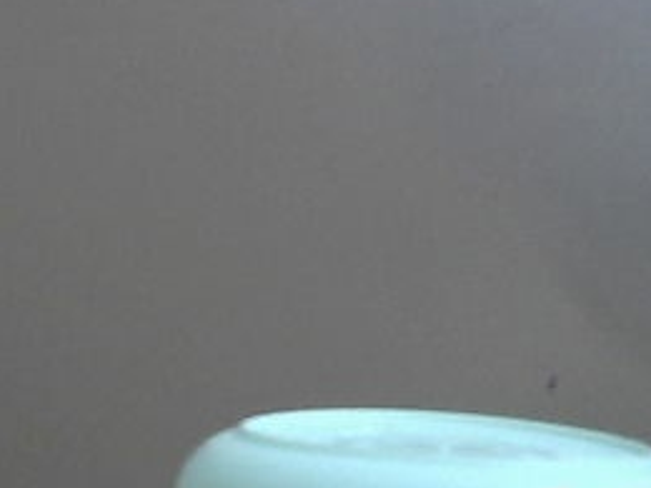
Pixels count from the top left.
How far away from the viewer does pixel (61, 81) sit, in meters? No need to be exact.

Around 0.38 meters.

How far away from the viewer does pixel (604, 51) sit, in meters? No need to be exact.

Around 0.39 meters.

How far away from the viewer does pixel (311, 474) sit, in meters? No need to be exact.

Around 0.08 meters.

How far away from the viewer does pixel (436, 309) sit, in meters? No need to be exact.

Around 0.36 meters.

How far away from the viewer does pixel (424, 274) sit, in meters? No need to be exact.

Around 0.36 meters.

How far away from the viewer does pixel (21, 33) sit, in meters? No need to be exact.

Around 0.38 meters.

